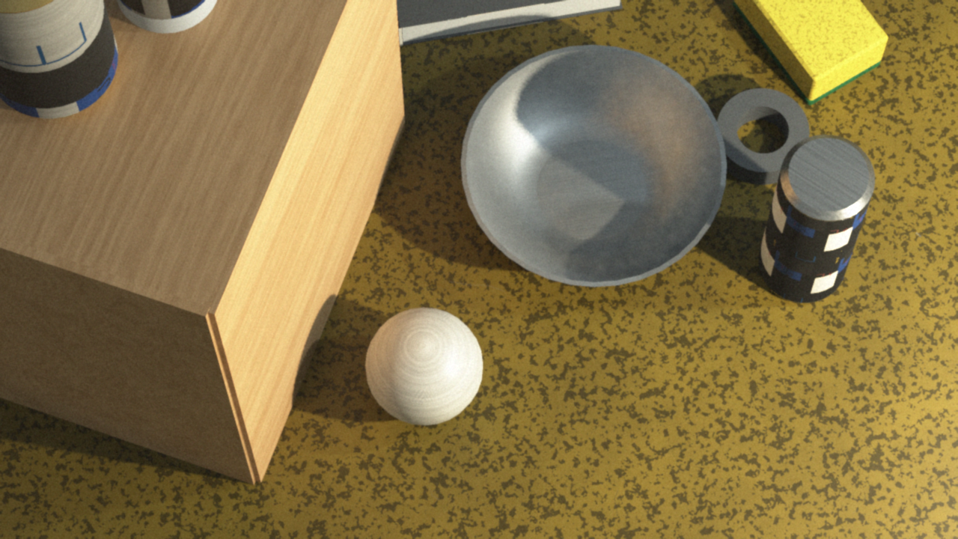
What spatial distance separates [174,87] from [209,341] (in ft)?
0.429

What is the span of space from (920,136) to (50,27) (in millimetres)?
612

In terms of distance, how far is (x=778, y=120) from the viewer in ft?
5.177

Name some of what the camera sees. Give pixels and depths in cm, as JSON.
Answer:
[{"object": "bowl", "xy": [593, 165], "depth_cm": 157.1}, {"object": "ball", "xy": [423, 366], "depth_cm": 145.5}]

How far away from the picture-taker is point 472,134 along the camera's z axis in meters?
1.538

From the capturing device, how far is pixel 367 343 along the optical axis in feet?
5.024

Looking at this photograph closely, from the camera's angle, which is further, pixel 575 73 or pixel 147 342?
pixel 575 73

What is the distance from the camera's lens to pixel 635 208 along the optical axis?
1.560 m

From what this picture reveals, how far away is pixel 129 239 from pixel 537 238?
0.355 metres

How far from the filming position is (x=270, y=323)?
1.380 m

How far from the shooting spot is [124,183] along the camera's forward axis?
127.2cm

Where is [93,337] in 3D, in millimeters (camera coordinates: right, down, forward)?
(-203, 36, 1342)

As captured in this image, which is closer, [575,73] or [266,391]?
[266,391]

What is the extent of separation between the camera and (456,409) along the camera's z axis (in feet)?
4.838

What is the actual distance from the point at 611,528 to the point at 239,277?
0.327 meters

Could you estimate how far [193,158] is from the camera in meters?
1.277

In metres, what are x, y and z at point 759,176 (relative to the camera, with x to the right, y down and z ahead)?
(0.171, -0.057, 1.558)

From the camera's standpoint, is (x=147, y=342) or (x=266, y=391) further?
(x=266, y=391)
